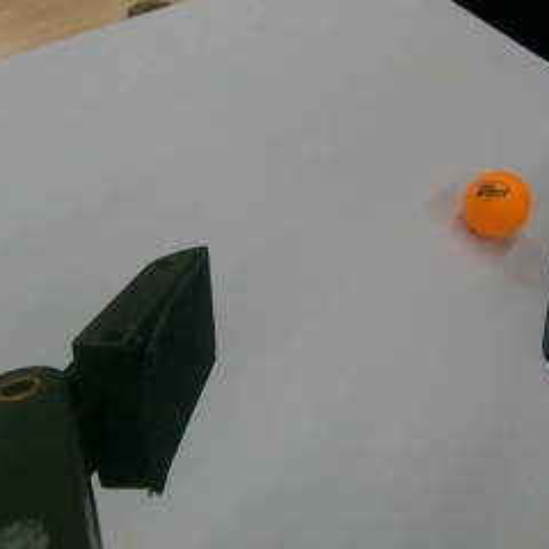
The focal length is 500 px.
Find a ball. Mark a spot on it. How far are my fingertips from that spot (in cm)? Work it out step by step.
Where the fingertips would meet: pixel (373, 283), depth ≈ 11.2 cm
Ball: pixel (497, 204), depth ≈ 28.7 cm
Ahead = object depth - fingertip depth = 28.7 - 11.2 = 17.5 cm
Right of the fingertips ≈ 8.7 cm
Down from the fingertips ≈ -4.3 cm
Total distance = √(ahead² + right² + down²) = √(17.5² + 8.7² + (-4.3)²) = 20.0 cm
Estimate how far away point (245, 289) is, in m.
0.253
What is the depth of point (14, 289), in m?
0.224
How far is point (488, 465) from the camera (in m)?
0.232
